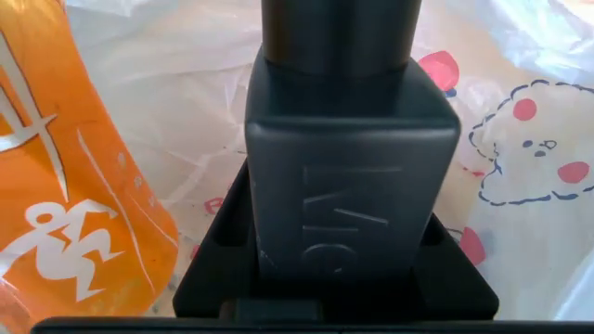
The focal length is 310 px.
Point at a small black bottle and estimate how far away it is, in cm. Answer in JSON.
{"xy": [354, 124], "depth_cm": 4.9}
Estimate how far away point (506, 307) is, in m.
0.10
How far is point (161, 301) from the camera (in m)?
0.13
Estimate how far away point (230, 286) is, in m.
0.07
